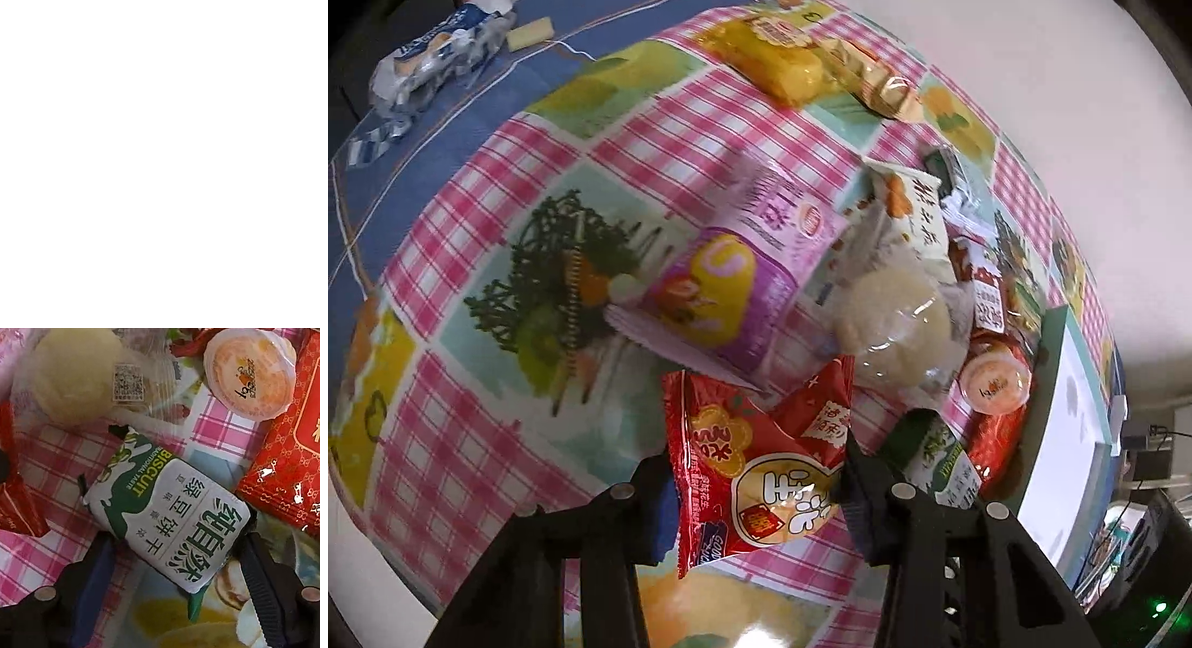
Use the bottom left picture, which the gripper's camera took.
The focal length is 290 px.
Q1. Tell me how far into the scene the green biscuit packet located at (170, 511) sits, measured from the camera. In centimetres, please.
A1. Roughly 11.3 centimetres from the viewpoint.

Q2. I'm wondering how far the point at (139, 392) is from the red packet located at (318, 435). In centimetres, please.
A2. That's roughly 8.7 centimetres.

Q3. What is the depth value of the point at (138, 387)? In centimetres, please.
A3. Somewhere near 12.7 centimetres.

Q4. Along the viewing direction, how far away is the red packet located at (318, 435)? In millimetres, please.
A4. About 122 millimetres from the camera.

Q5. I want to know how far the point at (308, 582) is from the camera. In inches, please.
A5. Somewhere near 4.6 inches.

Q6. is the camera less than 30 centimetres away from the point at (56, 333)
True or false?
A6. True

